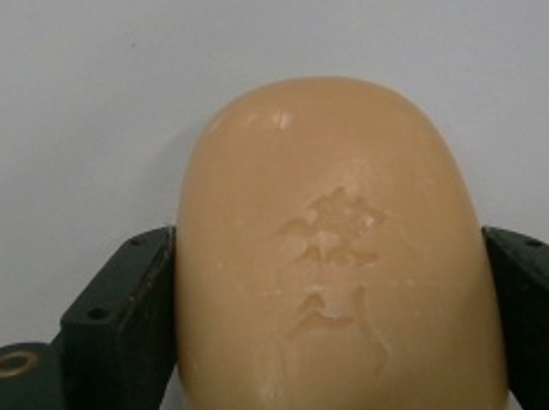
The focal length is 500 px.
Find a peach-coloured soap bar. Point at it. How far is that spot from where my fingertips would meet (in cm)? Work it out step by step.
Where the fingertips would meet: at (318, 267), depth: about 11.4 cm
Peach-coloured soap bar: at (339, 330), depth: about 7.2 cm
Forward = object depth - fingertip depth = 7.2 - 11.4 = -4.2 cm
Right of the fingertips: about 0.0 cm
Down from the fingertips: about 0.6 cm
Straight-line distance = sqrt(forward^2 + right^2 + down^2) = sqrt((-4.2)^2 + 0.0^2 + 0.6^2) = 4.2 cm
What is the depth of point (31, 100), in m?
0.129
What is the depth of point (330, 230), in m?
0.078
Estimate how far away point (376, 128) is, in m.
0.086
